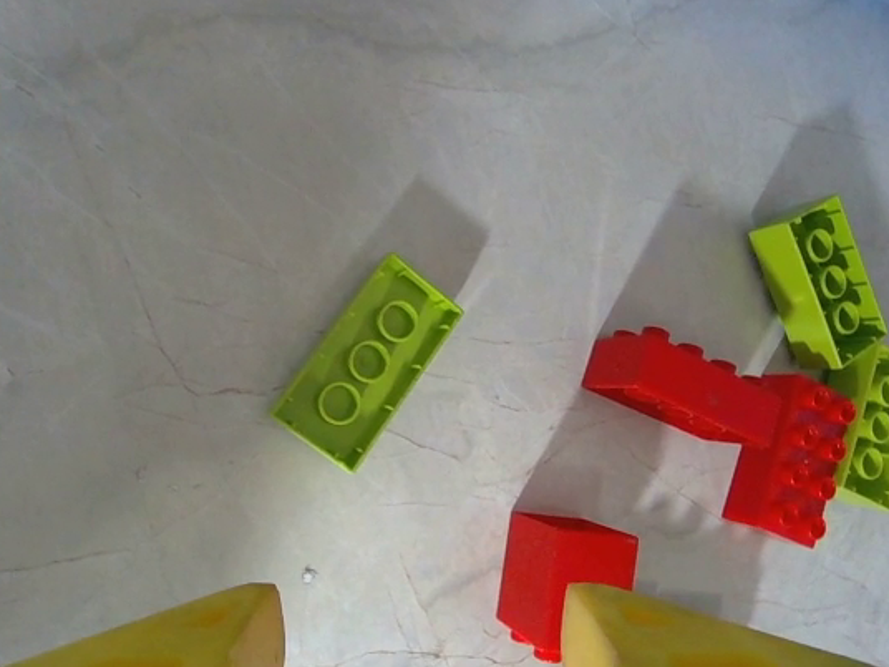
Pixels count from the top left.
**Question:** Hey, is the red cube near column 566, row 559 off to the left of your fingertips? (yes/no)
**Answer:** No.

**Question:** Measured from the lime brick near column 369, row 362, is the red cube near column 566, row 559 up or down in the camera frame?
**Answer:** down

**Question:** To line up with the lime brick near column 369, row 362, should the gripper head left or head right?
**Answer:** left

